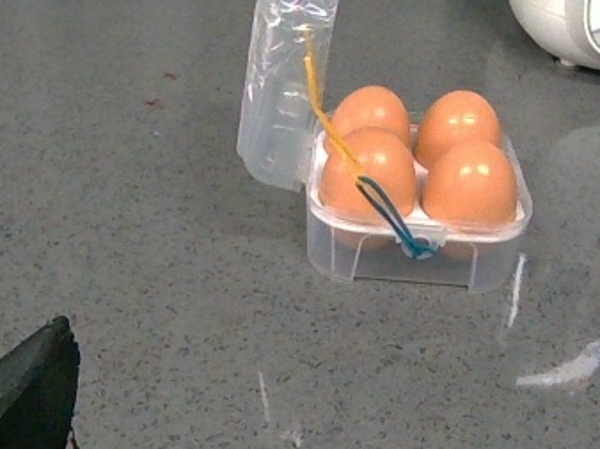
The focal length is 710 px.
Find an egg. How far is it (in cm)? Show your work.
Pixel: (458, 118)
Edge pixels: (417, 137), (494, 111)
Span in pixels = √((494 - 417)² + (137 - 111)²) = 81 px
Real span ≈ 3.8 cm
Depth = focal length × real span / span in pixels = 710 × 3.8 / 81 = 33.3 cm
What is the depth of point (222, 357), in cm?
27.1
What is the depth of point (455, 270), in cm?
30.5
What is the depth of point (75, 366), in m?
0.101
